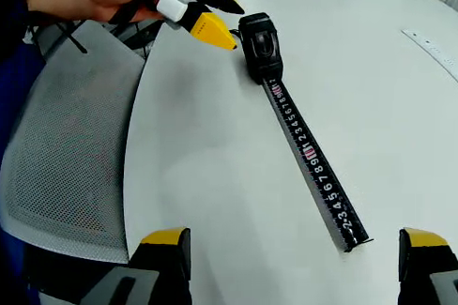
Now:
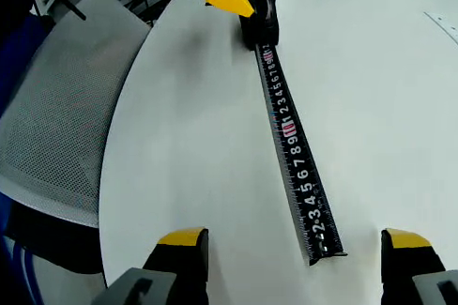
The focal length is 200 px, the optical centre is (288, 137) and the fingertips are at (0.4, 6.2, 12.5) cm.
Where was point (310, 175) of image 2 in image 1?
[334, 187]
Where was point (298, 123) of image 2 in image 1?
[317, 147]
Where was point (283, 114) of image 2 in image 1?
[302, 141]
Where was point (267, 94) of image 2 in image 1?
[284, 125]
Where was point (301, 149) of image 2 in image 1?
[323, 168]
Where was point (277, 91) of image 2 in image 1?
[292, 122]
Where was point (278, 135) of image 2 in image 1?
[302, 159]
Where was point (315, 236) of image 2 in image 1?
[346, 231]
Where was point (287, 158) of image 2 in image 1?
[313, 176]
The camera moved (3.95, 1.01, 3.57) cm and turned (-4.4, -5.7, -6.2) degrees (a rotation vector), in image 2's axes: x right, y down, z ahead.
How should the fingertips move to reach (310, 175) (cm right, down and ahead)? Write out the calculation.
Same point in image 1: (334, 187)
Lens distortion: small
Without the rotation = (334, 187) rotated by (4.4, 5.7, 6.2) degrees = (350, 178)
Parallax in x = 350 − 310 = 40 px
Pixels from centre = 350 − 288 = 62 px
Depth = (focal length × move right − pixels from centre × move ahead) ÷ parallax = (200 × 3.95 − 62 × 3.57) ÷ 40 = (790 − 221.34) ÷ 40 = 568.66 ÷ 40 = 14.2 cm
Right of the camera = (x − centre x) × depth ÷ focal length = (310 − 288) × 14.2 ÷ 200 = 1.6 cm
Down from the camera = (y − centre y) × depth ÷ focal length = (175 − 137) × 14.2 ÷ 200 = 2.7 cm
Offset = (right, down, depth) − fingertips = (1.6, 2.7, 14.2) − (0.4, 6.2, 12.5) = (1.2, -3.5, 1.7) cm
Between the fingers? no
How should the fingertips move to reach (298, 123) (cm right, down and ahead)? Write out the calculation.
Same point in image 1: (317, 147)
Lens distortion: small
Without the rotation = (317, 147) rotated by (4.4, 5.7, 6.2) degrees = (337, 136)
Parallax in x = 337 − 298 = 39 px
Pixels from centre = 337 − 288 = 49 px
Depth = (focal length × move right − pixels from centre × move ahead) ÷ parallax = (200 × 3.95 − 49 × 3.57) ÷ 39 = (790 − 174.93) ÷ 39 = 615.07 ÷ 39 = 15.8 cm
Right of the camera = (x − centre x) × depth ÷ focal length = (298 − 288) × 15.8 ÷ 200 = 0.8 cm
Down from the camera = (y − centre y) × depth ÷ focal length = (123 − 137) × 15.8 ÷ 200 = -1.1 cm
Offset = (right, down, depth) − fingertips = (0.8, -1.1, 15.8) − (0.4, 6.2, 12.5) = (0.4, -7.3, 3.3) cm
Between the fingers? no
